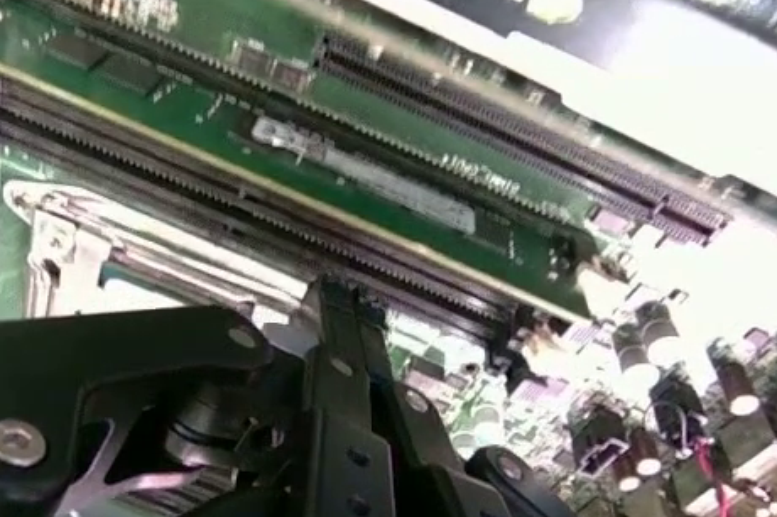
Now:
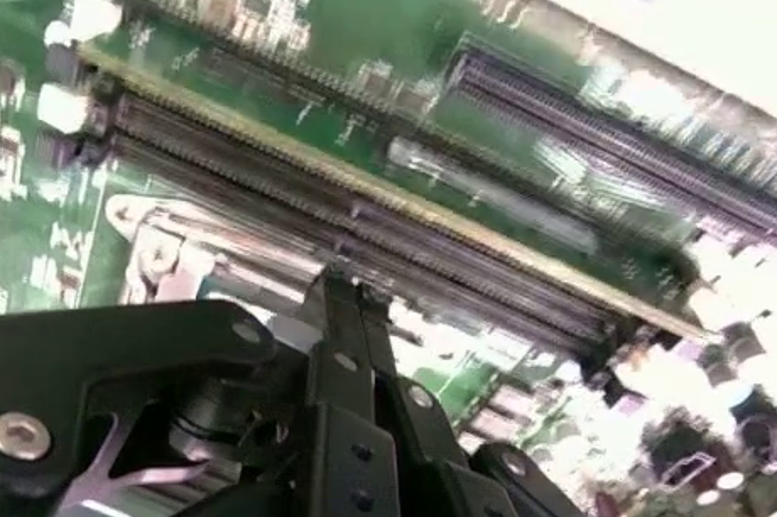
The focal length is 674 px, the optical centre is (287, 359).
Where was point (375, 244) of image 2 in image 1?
[271, 225]
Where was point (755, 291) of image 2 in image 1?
[662, 270]
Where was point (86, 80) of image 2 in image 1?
out of view
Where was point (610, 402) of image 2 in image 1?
[510, 388]
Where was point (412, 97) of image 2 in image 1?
[288, 72]
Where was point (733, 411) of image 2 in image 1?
[652, 394]
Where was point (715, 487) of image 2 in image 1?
[635, 473]
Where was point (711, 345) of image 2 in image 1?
[626, 325]
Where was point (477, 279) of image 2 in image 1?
[376, 261]
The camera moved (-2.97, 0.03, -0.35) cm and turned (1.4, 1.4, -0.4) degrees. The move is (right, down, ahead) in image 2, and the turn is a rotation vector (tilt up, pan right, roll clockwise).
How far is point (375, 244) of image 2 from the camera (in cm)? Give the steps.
Match in image 1: (271, 225)
Lens distortion: small
Without the rotation = (271, 225) rotated by (-1.4, -1.4, 0.4) degrees = (255, 242)
Parallax in x = 255 − 375 = -120 px
Pixels from centre = 255 − 287 = -32 px
Depth = (focal length × move right − pixels from centre × move ahead) ÷ parallax = (674 × (-2.97) − (-32) × (-0.35)) ÷ (-120) = (-2001.78 − 11.2) ÷ (-120) = -2012.98 ÷ (-120) = 16.8 cm
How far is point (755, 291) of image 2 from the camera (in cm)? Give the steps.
Match in image 1: (662, 270)
Lens distortion: small
Without the rotation = (662, 270) rotated by (-1.4, -1.4, 0.4) degrees = (640, 290)
Parallax in x = 640 − 755 = -115 px
Pixels from centre = 640 − 287 = 353 px
Depth = (focal length × move right − pixels from centre × move ahead) ÷ parallax = (674 × (-2.97) − 353 × (-0.35)) ÷ (-115) = (-2001.78 − (-123.55)) ÷ (-115) = -1878.23 ÷ (-115) = 16.3 cm
